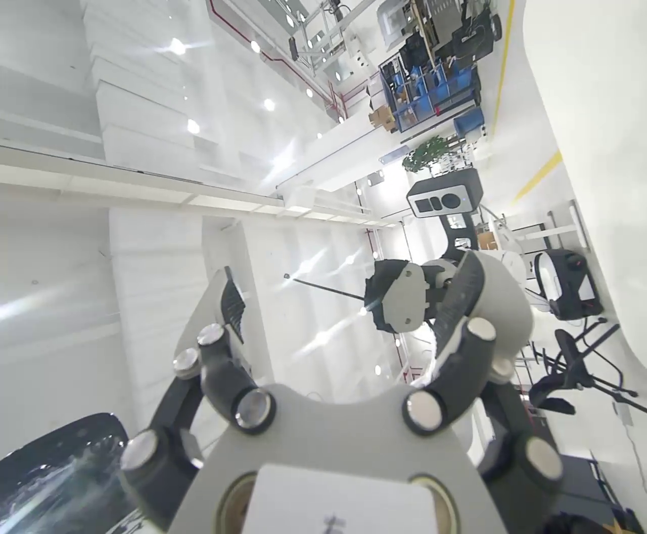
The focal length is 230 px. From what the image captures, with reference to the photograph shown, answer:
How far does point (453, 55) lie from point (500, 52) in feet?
1.89

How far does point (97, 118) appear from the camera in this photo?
3355 millimetres

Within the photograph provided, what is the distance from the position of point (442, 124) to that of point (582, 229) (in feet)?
11.88

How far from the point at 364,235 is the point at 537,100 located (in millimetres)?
6205

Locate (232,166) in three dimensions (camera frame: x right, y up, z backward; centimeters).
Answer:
(-240.5, 181.7, -487.4)

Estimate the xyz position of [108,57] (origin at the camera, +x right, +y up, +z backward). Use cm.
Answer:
(-342.7, 281.6, -327.0)

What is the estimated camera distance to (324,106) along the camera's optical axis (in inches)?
270.50

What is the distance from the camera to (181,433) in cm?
6.4

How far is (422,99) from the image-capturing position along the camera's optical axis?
14.233ft

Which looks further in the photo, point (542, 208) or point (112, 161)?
point (112, 161)

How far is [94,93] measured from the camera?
3.34 metres

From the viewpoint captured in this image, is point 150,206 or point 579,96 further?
point 150,206

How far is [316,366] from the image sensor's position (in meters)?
5.33

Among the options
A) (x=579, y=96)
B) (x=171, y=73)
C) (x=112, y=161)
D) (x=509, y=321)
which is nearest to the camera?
(x=509, y=321)

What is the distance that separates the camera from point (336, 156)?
5.61m

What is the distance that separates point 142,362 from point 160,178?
3.09 m

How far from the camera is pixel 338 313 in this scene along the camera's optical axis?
20.441 feet

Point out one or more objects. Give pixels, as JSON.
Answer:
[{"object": "zip tie", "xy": [323, 287]}]
